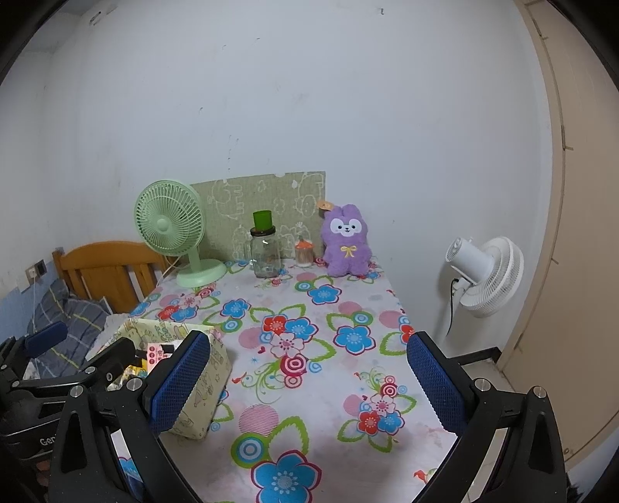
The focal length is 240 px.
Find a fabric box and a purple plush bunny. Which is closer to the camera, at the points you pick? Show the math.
Fabric box: at (192, 423), depth: about 22.7 cm
Purple plush bunny: at (344, 229), depth: about 67.5 cm
Comparison: 22.7 < 67.5
Closer to the camera: fabric box
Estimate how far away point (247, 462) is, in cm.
22.2
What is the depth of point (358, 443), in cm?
24.5
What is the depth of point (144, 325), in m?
0.349
